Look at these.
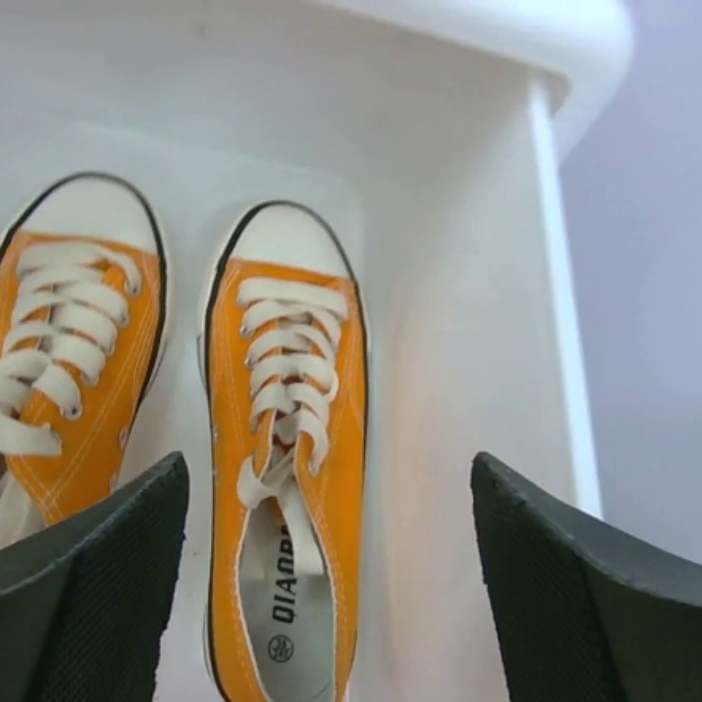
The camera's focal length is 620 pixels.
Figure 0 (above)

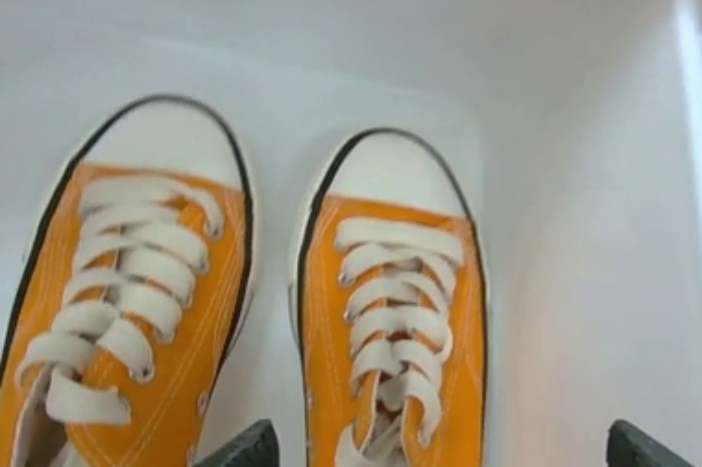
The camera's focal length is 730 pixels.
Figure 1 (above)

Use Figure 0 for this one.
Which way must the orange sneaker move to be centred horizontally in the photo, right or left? right
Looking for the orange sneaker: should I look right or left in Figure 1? left
